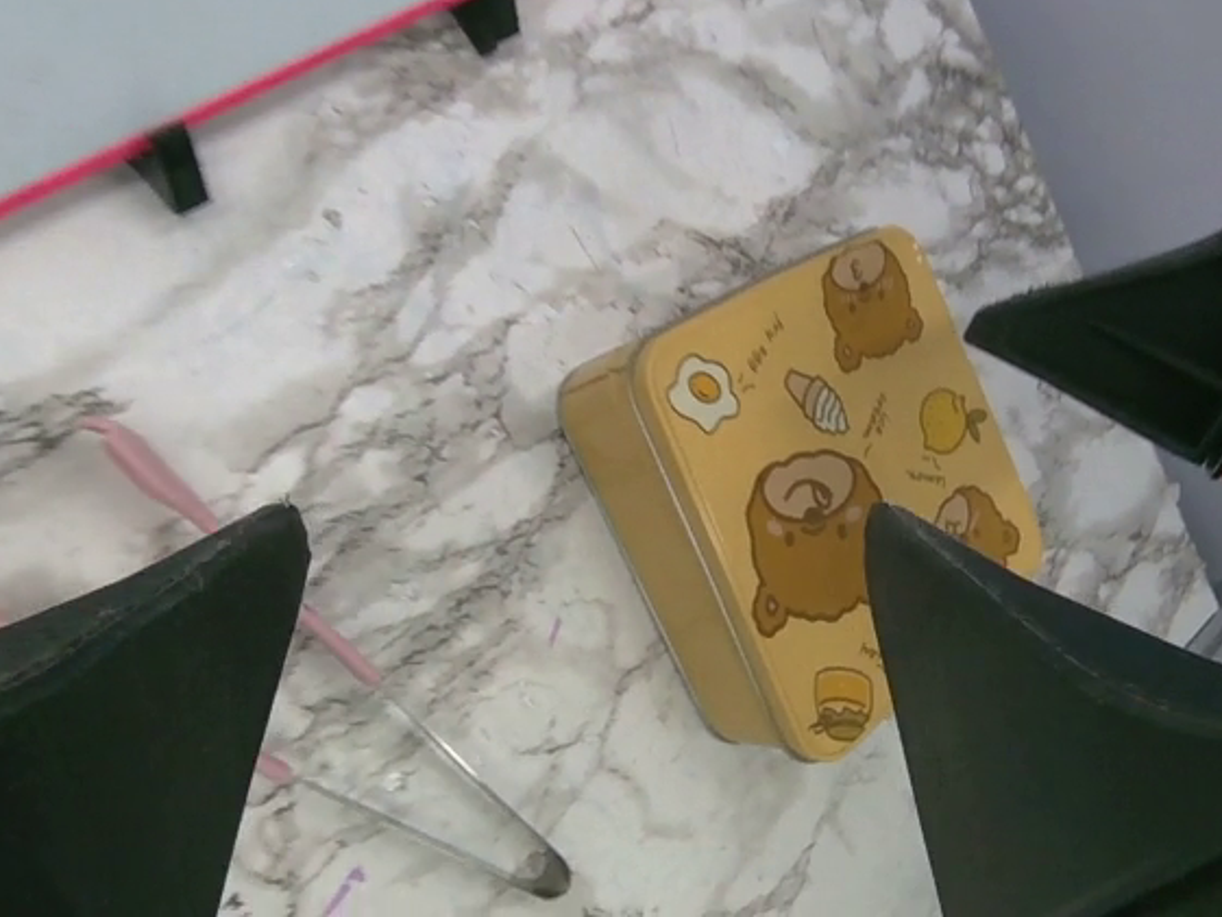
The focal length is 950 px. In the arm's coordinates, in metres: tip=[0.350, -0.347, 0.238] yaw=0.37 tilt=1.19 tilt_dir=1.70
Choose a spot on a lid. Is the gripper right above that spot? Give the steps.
Lid: at (813, 410)
Spot straight below the gripper: (284, 593)
Offset right in the image ≈ 0.190 m
Offset up in the image ≈ 0.075 m
Image right, in the arm's axes = (cos(yaw), sin(yaw)) = (cos(0.37), sin(0.37)) = (0.932, 0.362)
Image up, in the arm's axes = (-sin(yaw), cos(yaw)) = (-0.362, 0.932)
Move = offset right × image right + offset up × image up = 0.190 × (0.932, 0.362) + 0.075 × (-0.362, 0.932) = (0.150, 0.139) m
Goal = tip + move = (0.350, -0.347) + (0.150, 0.139) = (0.500, -0.208) m
Length of the move = √(0.150² + 0.139²) = 0.205 m
Lined up (within 0.02 m)? 0.205 ≥ 0.02, so no
